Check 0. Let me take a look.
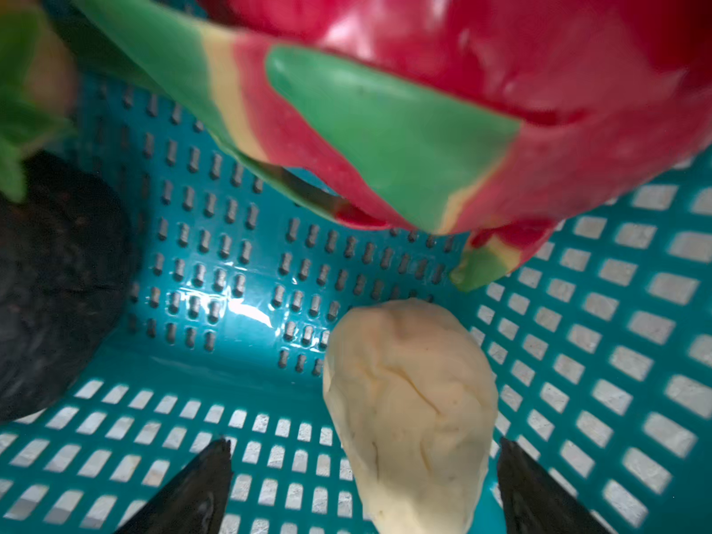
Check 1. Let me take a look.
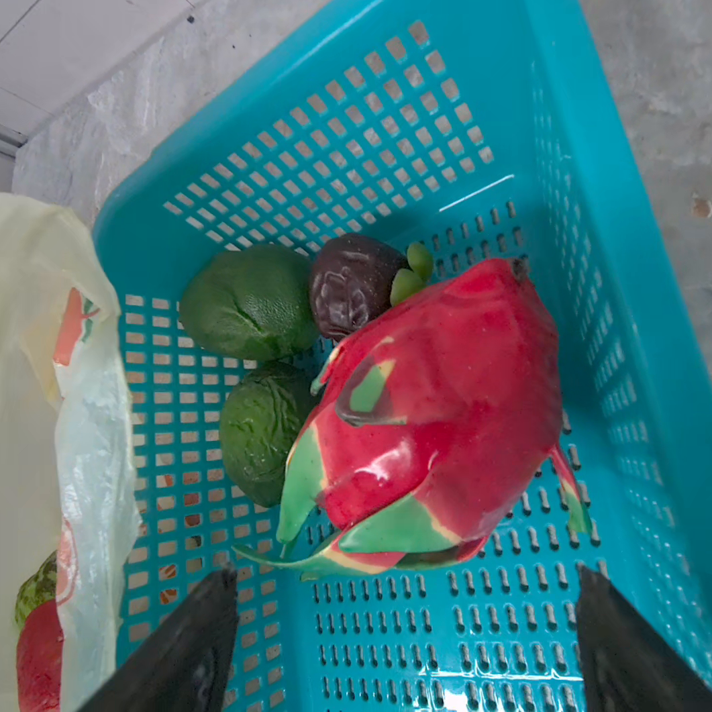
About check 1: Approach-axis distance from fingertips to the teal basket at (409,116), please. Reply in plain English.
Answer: Roughly 16.9 centimetres.
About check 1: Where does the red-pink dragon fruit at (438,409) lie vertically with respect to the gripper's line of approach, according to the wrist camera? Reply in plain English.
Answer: The red-pink dragon fruit at (438,409) is 0.6 centimetres up.
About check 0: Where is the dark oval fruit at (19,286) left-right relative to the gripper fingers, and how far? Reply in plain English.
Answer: Maybe 10.2 centimetres left.
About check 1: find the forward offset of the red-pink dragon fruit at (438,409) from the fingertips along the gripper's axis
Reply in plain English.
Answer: It's 4.8 centimetres.
